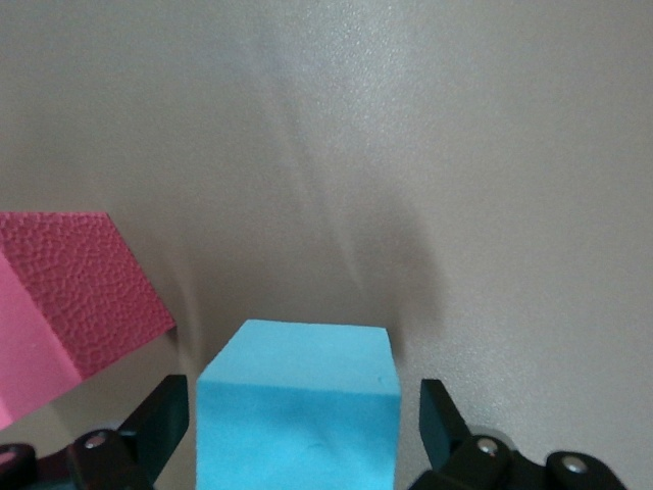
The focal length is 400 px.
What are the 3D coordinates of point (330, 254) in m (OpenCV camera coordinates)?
(0.000, 0.002, 0.170)

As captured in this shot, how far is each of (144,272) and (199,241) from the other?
1.15 inches

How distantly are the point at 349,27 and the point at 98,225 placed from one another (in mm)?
131

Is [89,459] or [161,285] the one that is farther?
[161,285]

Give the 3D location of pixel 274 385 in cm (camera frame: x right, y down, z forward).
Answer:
(-1.6, 4.0, 11.7)

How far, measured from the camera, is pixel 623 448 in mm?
173

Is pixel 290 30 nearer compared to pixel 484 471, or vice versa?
pixel 484 471

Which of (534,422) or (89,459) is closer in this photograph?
(89,459)

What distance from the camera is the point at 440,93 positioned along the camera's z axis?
16.0cm

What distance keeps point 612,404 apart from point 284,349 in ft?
0.480

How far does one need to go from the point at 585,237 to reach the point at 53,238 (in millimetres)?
204

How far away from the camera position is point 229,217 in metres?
0.171

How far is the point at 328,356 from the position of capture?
13.9 cm

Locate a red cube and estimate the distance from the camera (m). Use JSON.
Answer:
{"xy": [70, 297], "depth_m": 0.129}

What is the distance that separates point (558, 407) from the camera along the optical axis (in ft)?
0.567

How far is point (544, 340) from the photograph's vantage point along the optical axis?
0.556ft

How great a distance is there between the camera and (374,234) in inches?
6.62

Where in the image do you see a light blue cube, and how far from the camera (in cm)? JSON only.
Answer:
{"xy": [295, 384], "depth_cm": 11.8}

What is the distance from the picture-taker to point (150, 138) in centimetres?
16.8
